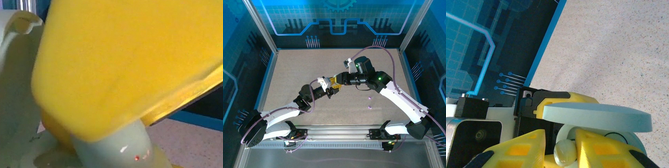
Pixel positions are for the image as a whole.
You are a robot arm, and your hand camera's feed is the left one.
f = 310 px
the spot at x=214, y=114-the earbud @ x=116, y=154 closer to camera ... The earbud @ x=116, y=154.
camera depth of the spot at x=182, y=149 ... 58.7 cm.
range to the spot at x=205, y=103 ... 71.5 cm.
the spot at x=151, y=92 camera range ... 4.4 cm.
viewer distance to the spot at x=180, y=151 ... 58.2 cm.
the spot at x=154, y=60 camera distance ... 4.3 cm.
